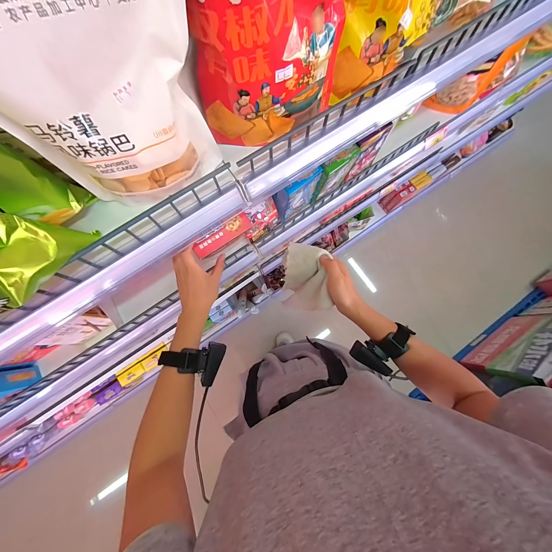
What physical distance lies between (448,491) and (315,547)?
100 millimetres

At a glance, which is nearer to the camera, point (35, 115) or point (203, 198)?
point (35, 115)

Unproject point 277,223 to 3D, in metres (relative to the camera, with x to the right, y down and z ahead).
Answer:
(0.003, -0.128, 0.575)

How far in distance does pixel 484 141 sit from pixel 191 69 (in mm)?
1866

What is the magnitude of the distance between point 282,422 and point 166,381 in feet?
0.591

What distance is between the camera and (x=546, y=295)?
4.535 feet

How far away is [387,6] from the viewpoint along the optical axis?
0.808ft

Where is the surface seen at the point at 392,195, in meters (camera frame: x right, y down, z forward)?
(0.595, -0.415, 1.202)

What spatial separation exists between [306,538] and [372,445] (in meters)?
0.086

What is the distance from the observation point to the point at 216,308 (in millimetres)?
1013

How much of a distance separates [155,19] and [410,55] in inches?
12.57

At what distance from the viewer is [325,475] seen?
0.201 metres

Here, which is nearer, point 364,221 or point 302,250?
point 302,250

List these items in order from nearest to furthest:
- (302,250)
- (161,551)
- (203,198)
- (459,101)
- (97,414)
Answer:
(161,551) < (203,198) < (302,250) < (459,101) < (97,414)

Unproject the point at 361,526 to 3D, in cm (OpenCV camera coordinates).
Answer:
(6.1, 17.8, 16.7)

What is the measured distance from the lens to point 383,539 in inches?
6.25

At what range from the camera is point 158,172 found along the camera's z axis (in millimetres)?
261

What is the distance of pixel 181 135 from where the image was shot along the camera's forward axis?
9.70 inches

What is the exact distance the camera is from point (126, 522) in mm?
255

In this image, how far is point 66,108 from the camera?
0.603ft

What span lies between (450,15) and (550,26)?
0.651 m

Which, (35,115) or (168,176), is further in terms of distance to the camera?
(168,176)

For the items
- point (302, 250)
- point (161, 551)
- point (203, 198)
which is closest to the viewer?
point (161, 551)
